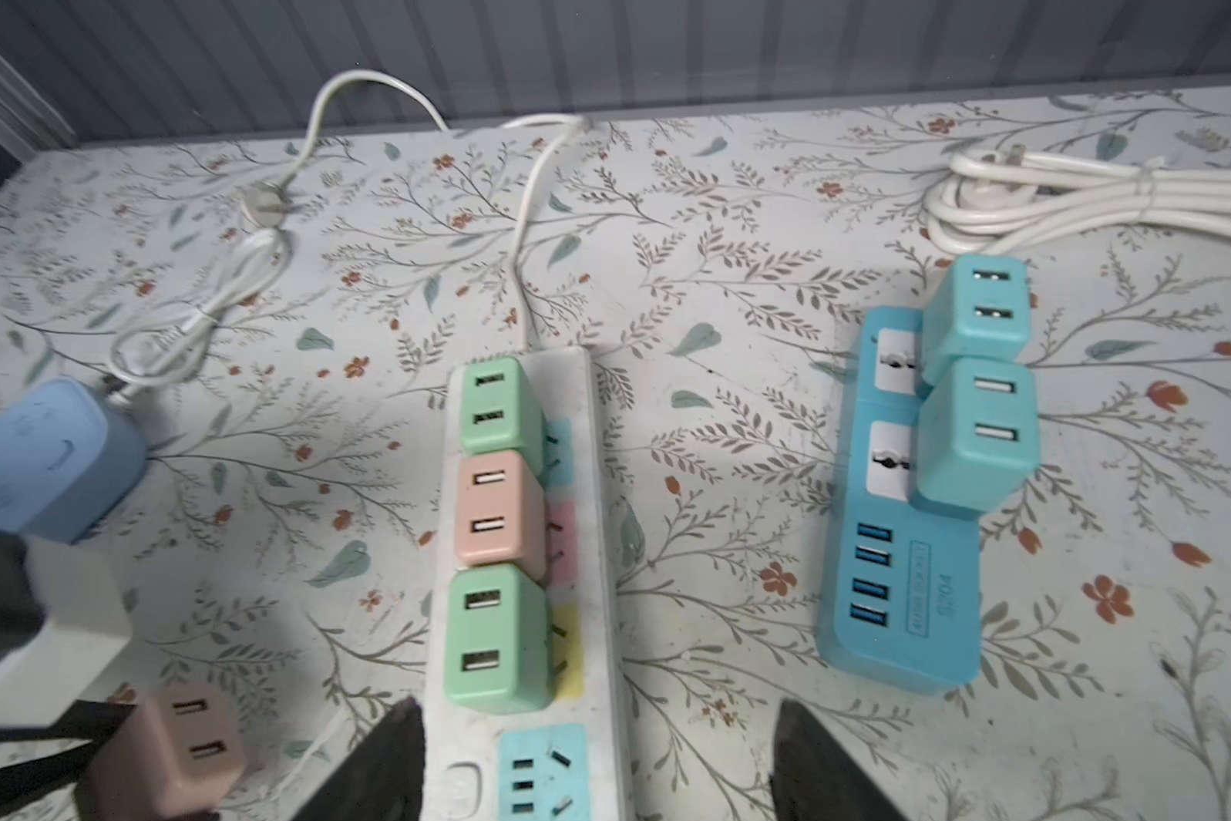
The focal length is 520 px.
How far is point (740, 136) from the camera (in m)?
0.383
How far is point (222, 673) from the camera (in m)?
0.256
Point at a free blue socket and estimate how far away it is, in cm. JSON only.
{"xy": [900, 593], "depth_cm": 19.6}
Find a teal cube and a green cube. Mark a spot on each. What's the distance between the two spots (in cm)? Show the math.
Teal cube: pixel (977, 452), depth: about 17.0 cm
Green cube: pixel (499, 680), depth: about 16.1 cm
Difference across the image: about 16.8 cm
Depth difference = 17.0 - 16.1 = 0.9 cm
Distance = sqrt(difference across the image^2 + depth difference^2) = sqrt(16.8^2 + 0.9^2) = 16.8 cm
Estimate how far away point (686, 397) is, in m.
0.287
